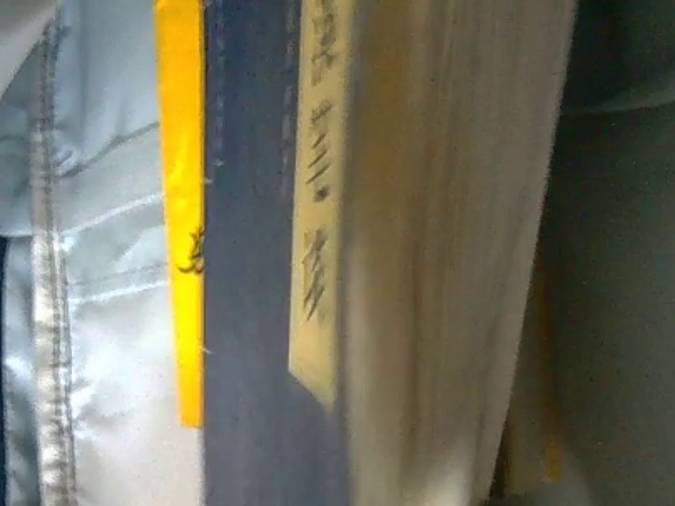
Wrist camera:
Taking depth into account, what's the distance between the spot at (289, 116) and the spot at (358, 182)? approximately 20 mm
distance camera the spot at (378, 126) approximately 74 mm
distance from the spot at (431, 416) to the spot at (336, 92)? approximately 40 mm
